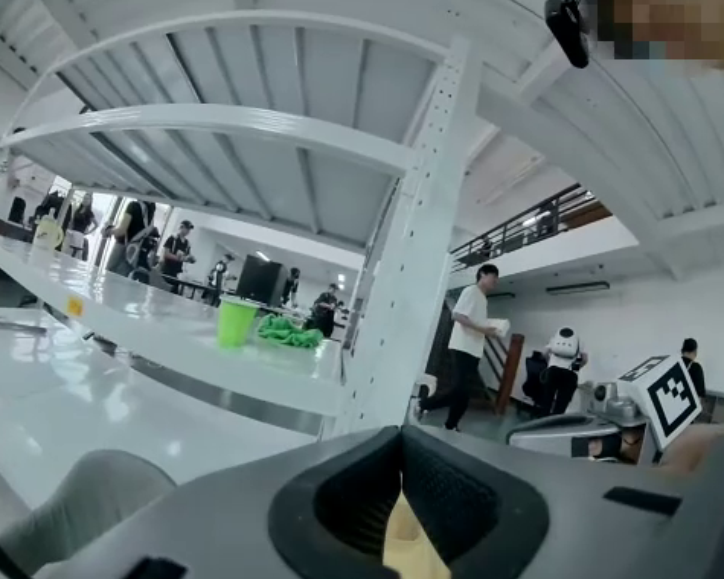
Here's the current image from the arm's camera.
Q1. From the camera, how far is pixel [387, 262] (centimeters)? Roughly is fine.
A1. It's about 36 centimetres away.

Q2. Find the depth of pixel [508, 119]. [centimeters] Roughly is fine.
A2. Looks like 116 centimetres.

Q3. What's the as-the-crow-flies distance from pixel [374, 166] to pixel [374, 220] (centimeters)? Roughly is fine.
A3. It comes to 31 centimetres.

Q4. Give me the range from the camera to pixel [374, 220]. [centimeters] Roughly is fine.
A4. Maybe 71 centimetres.

Q5. Which one is more in the foreground, pixel [374, 166] or pixel [421, 506]?
A5. Pixel [421, 506] sits closer.

